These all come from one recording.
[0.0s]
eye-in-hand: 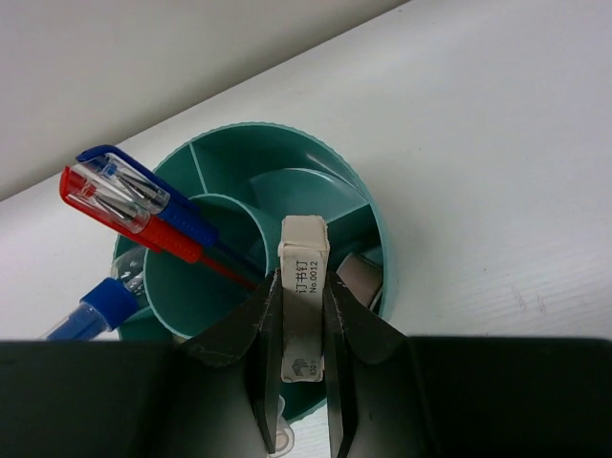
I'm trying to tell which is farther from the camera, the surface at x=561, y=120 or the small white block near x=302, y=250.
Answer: surface at x=561, y=120
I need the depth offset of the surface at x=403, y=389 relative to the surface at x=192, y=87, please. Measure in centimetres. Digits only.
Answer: -27.5
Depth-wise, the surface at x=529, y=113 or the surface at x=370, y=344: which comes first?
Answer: surface at x=370, y=344
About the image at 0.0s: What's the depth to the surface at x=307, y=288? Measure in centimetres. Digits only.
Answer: 12.3
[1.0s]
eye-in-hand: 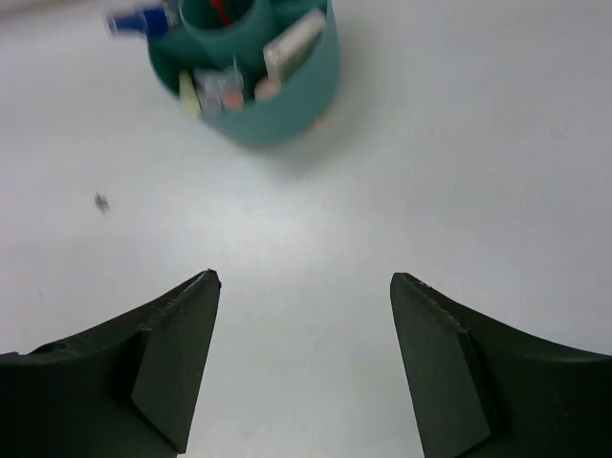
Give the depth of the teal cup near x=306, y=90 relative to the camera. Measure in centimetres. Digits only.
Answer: 29.3
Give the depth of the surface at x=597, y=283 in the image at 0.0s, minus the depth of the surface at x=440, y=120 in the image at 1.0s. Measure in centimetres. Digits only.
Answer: -12.1
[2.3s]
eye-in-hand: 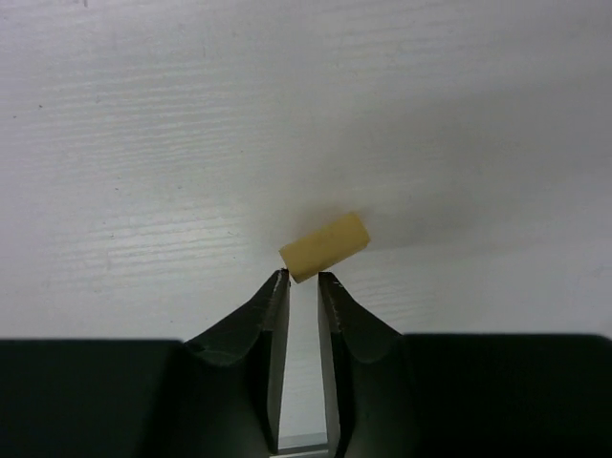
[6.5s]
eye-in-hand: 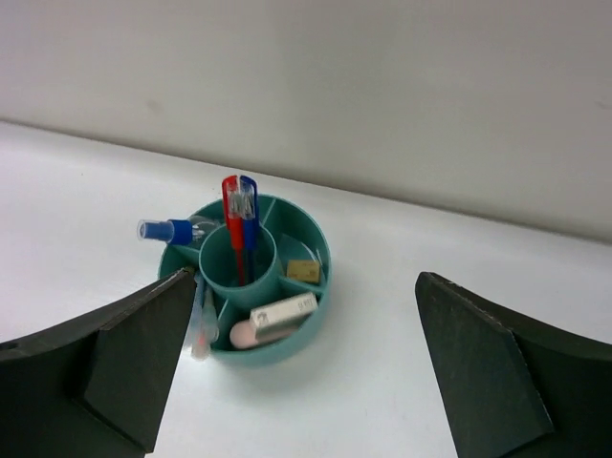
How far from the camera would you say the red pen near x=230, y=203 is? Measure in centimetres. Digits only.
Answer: 28.2
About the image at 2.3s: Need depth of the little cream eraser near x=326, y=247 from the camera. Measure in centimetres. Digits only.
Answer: 14.4
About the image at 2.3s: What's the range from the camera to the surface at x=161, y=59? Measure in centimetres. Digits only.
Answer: 12.9
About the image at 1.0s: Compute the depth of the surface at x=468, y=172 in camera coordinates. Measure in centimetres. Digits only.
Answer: 31.8
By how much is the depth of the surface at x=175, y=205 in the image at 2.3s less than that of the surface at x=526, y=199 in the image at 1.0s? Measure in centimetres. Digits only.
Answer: 15.2
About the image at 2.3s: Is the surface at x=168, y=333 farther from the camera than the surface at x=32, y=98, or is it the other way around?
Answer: surface at x=168, y=333
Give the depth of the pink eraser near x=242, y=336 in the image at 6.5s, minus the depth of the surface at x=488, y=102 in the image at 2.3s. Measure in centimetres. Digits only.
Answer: 15.9
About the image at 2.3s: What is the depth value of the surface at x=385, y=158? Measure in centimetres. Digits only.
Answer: 14.7
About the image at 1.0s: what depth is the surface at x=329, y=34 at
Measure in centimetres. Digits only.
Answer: 28.9
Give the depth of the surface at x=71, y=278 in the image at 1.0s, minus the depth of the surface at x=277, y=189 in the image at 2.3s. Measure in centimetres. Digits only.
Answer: 24.8
